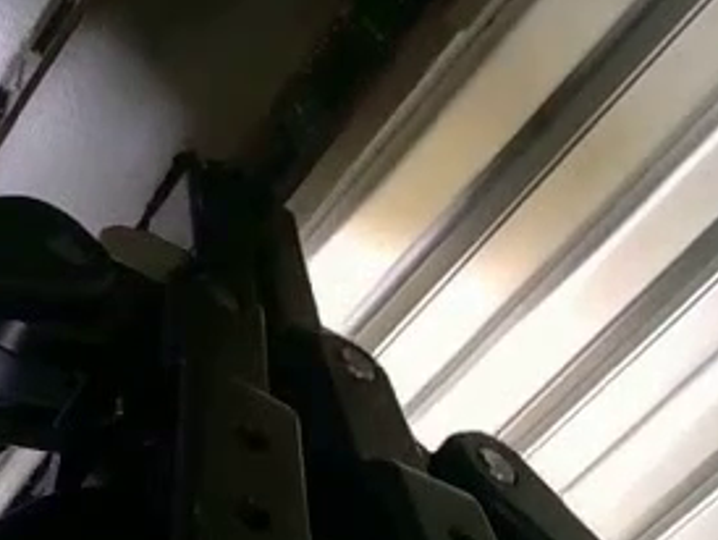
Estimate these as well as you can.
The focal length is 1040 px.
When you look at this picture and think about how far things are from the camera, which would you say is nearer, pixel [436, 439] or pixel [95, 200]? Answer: pixel [95, 200]
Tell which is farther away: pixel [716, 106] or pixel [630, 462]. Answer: pixel [630, 462]
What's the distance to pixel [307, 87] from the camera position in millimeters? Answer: 158
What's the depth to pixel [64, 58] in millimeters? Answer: 149
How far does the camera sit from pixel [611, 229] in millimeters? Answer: 187
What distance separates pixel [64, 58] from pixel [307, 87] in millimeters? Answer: 37
